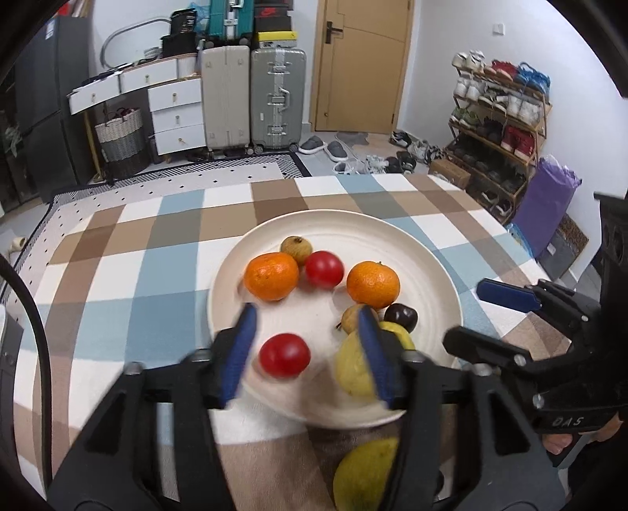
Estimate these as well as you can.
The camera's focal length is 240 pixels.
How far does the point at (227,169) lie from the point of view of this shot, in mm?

1481mm

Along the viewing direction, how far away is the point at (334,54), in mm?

1647mm

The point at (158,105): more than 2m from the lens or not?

no

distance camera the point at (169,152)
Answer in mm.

1472mm

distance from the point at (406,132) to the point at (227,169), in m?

1.929m

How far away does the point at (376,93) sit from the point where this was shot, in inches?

78.5in

